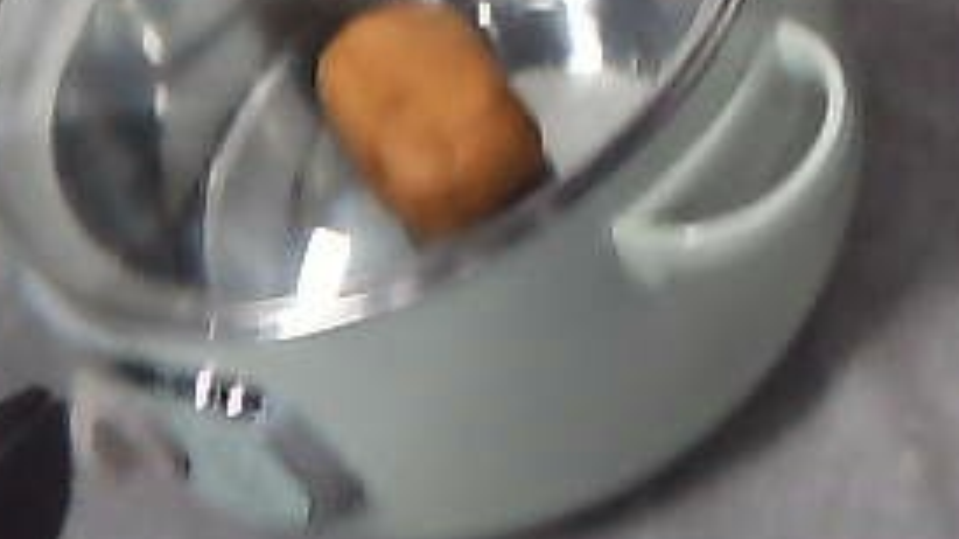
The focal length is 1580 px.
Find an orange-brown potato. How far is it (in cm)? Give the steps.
Pixel: (421, 110)
Edge pixels: (352, 160), (497, 69)
Apparent span = sqrt((497 - 352)**2 + (160 - 69)**2) = 171 px
Physical span ~ 5.1 cm
Depth = focal length * physical span / apparent span = 1580 * 5.1 / 171 = 47.1 cm
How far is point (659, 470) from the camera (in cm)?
46.9
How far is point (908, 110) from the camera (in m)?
0.528
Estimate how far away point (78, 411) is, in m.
0.426
